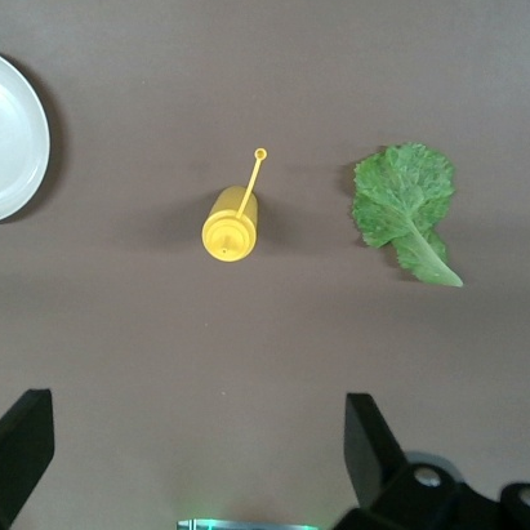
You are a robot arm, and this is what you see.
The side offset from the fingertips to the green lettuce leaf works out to twenty centimetres to the right.
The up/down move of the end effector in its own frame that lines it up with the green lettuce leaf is six centimetres up.
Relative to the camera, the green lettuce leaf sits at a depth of fifty-four centimetres.
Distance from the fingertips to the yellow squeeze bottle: twenty-seven centimetres.
